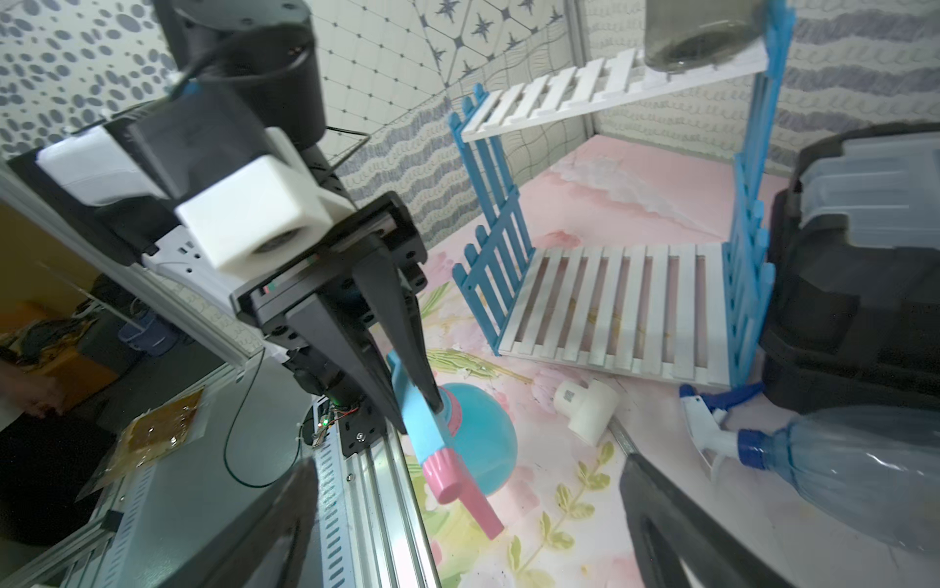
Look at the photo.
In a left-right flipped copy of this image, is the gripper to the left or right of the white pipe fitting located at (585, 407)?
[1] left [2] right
2
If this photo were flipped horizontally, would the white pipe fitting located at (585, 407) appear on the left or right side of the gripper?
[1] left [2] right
1
